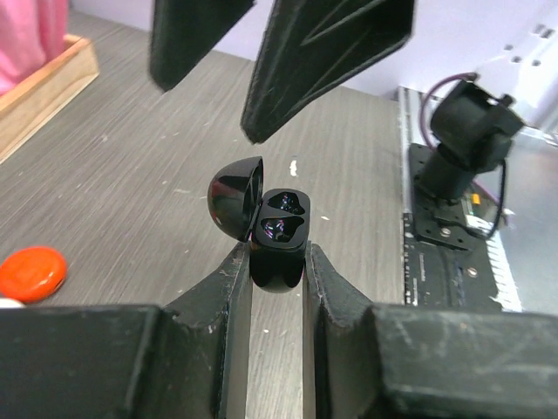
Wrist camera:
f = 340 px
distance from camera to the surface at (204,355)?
Roughly 5.4 cm from the viewpoint.
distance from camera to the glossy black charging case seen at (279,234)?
Roughly 12.3 cm from the viewpoint.
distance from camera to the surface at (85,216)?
Roughly 35.0 cm from the viewpoint.
